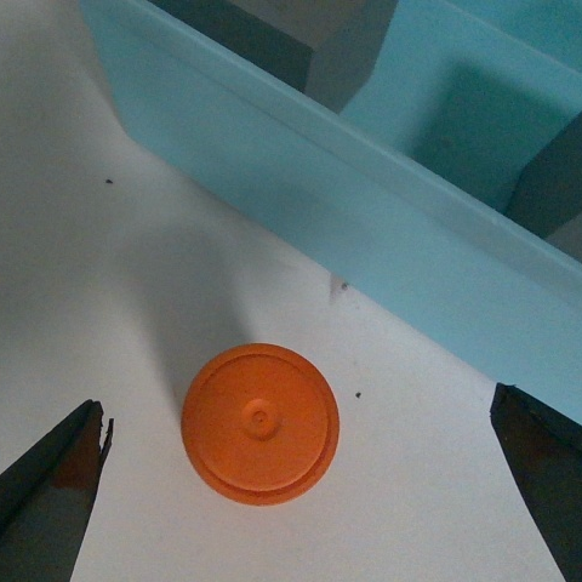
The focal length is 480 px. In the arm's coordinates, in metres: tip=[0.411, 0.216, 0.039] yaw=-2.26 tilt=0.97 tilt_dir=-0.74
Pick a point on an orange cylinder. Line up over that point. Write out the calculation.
Orange cylinder: pixel (262, 422)
Where the gripper would land: (255, 436)
Offset right in the image: about 0.002 m
Offset up in the image: about 0.004 m
Image right, in the arm's axes = (cos(yaw), sin(yaw)) = (cos(-2.26), sin(-2.26)) = (-0.636, -0.772)
Image up, in the arm's axes = (-sin(yaw), cos(yaw)) = (0.772, -0.636)
Move = offset right * image right + offset up * image up = 0.002 * (-0.636, -0.772) + 0.004 * (0.772, -0.636) = (0.002, -0.004) m
Target = tip + move = (0.411, 0.216) + (0.002, -0.004) = (0.413, 0.212) m
Distance to move = sqrt(0.002^2 + (-0.004)^2) = 0.004 m
Lined up before the move (within 0.02 m)? 0.004 < 0.02, so yes
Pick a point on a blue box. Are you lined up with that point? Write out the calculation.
Blue box: pixel (372, 232)
Where the gripper would land: (255, 436)
Offset right in the image: about 0.048 m
Offset up in the image: about 0.083 m
Image right, in the arm's axes = (cos(yaw), sin(yaw)) = (cos(-2.26), sin(-2.26)) = (-0.636, -0.772)
Image up, in the arm's axes = (-sin(yaw), cos(yaw)) = (0.772, -0.636)
Move = offset right * image right + offset up * image up = 0.048 * (-0.636, -0.772) + 0.083 * (0.772, -0.636) = (0.034, -0.090) m
Target = tip + move = (0.411, 0.216) + (0.034, -0.090) = (0.445, 0.126) m
Distance to move = sqrt(0.034^2 + (-0.090)^2) = 0.096 m
Lined up (within 0.02 m)? 0.096 >= 0.02, so no
